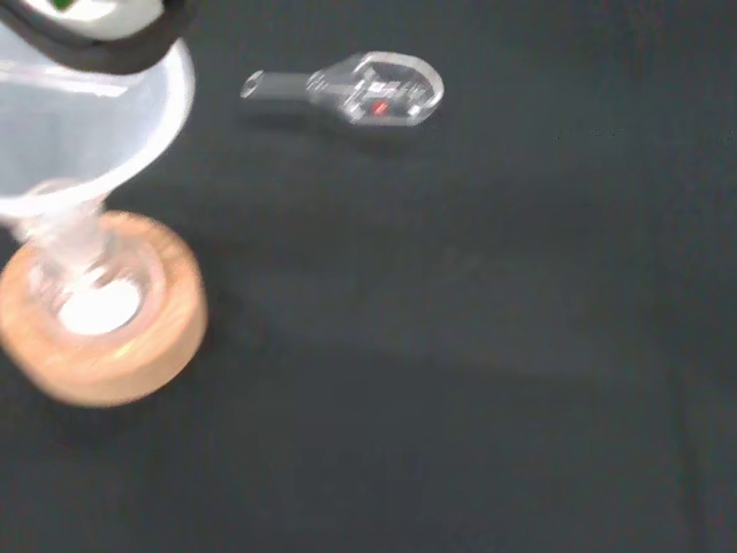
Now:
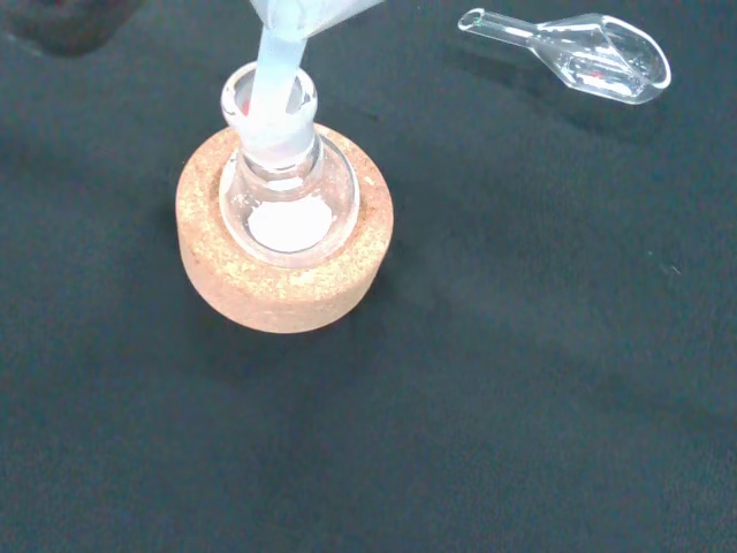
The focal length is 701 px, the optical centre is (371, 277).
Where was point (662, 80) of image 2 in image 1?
[434, 96]
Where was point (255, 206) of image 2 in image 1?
[63, 302]
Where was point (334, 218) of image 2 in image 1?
[141, 293]
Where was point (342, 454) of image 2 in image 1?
[198, 494]
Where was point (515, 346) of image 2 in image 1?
[342, 357]
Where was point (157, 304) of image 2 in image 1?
[6, 408]
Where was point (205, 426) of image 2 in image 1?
[67, 503]
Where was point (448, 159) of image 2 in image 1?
[256, 211]
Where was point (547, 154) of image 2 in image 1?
[345, 184]
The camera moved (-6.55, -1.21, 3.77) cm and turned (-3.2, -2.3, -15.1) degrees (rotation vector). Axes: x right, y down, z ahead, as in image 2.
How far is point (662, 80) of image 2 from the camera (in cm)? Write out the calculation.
Match in image 1: (434, 96)
Lens distortion: small
Without the rotation = (434, 96) rotated by (3.2, 2.3, 15.1) degrees = (515, 80)
Parallax in x = 515 - 662 = -147 px
Pixels from centre = 515 - 371 = 144 px
Depth = (focal length · move right - pixels from centre · move ahead) / parallax = (701 · (-6.55) - 144 · 3.77) / (-147) = (-4591.55 - 542.88) / (-147) = -5134.43 / (-147) = 34.9 cm
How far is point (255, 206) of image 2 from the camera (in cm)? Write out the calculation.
Match in image 1: (63, 302)
Lens distortion: small
Without the rotation = (63, 302) rotated by (3.2, 2.3, 15.1) degrees = (104, 187)
Parallax in x = 104 - 255 = -151 px
Pixels from centre = 104 - 371 = -267 px
Depth = (focal length · move right - pixels from centre · move ahead) / parallax = (701 · (-6.55) - (-267) · 3.77) / (-151) = (-4591.55 - (-1006.59)) / (-151) = -3584.96 / (-151) = 23.7 cm
